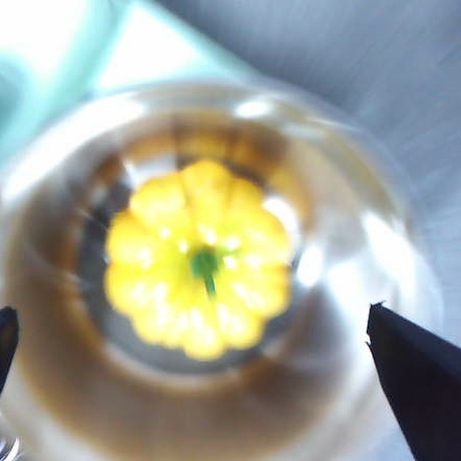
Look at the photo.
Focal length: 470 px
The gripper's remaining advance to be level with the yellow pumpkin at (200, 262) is 0.064 m.
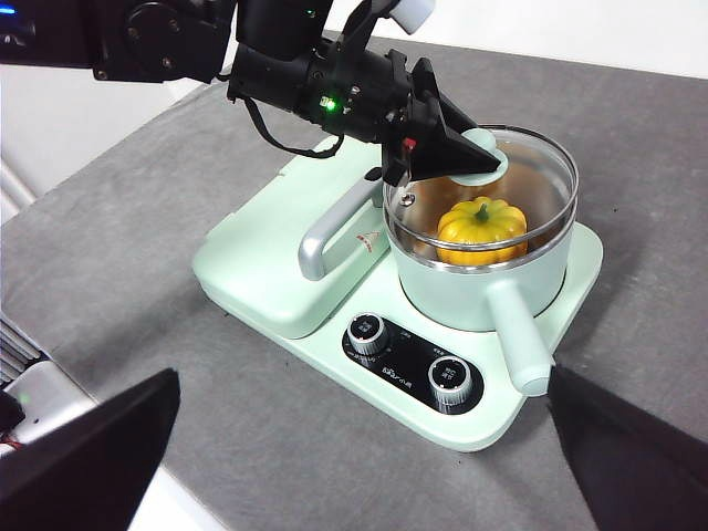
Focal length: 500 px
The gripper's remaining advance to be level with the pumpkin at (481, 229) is 0.316 m.
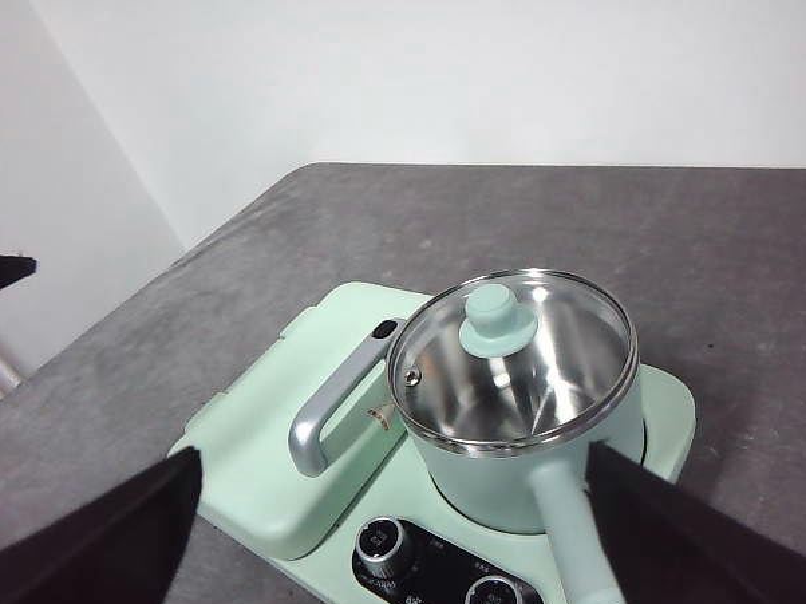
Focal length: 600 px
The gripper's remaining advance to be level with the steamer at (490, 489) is 0.194 m.
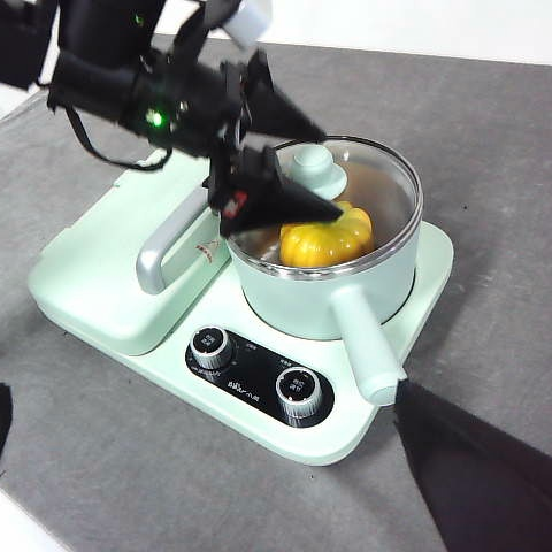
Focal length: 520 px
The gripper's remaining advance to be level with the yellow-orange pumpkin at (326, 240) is 0.312 m.
